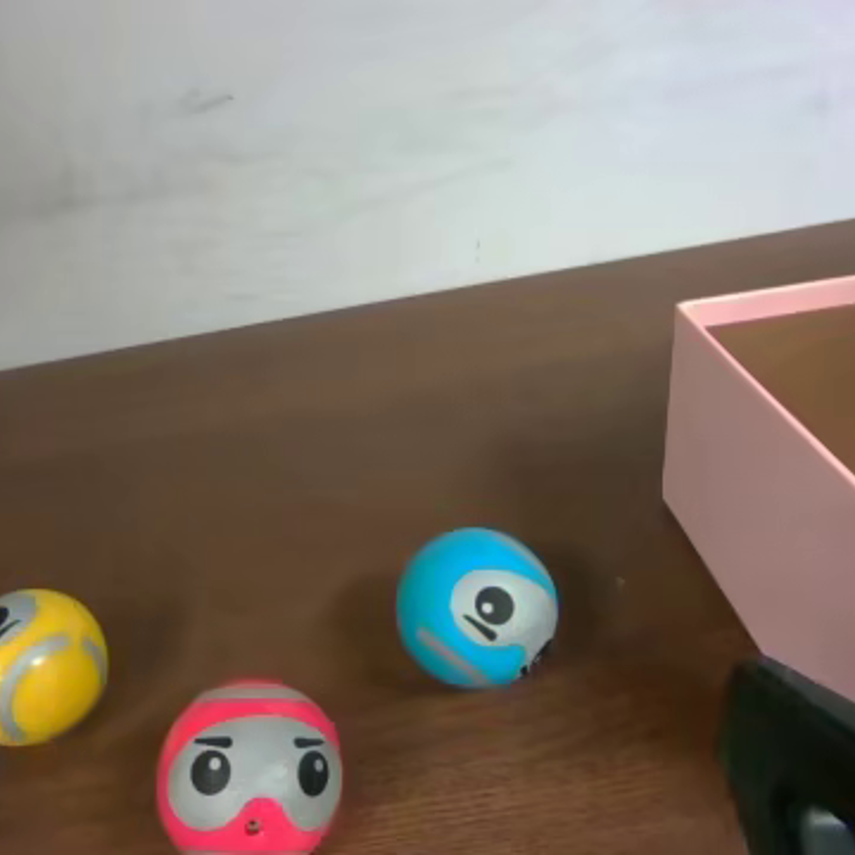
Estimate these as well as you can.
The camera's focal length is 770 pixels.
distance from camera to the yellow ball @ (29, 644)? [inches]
10.9 in.
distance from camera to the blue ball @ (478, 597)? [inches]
10.4 in.
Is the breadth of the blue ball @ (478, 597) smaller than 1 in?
No.
